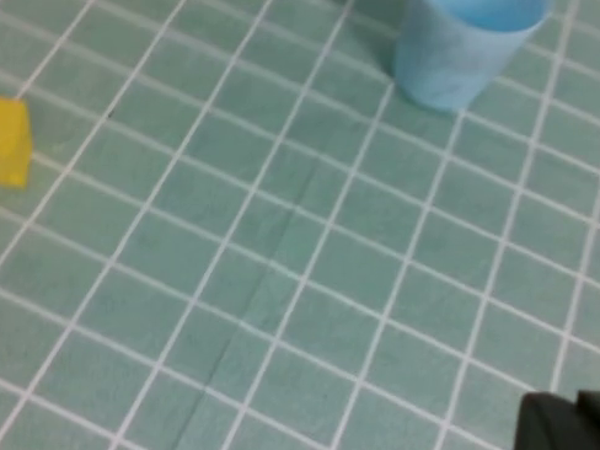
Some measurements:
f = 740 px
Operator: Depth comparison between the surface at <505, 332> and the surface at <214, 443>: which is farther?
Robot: the surface at <505, 332>
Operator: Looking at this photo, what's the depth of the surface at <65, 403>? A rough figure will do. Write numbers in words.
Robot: thirty-six centimetres
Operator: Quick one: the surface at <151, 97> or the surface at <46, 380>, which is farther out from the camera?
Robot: the surface at <151, 97>
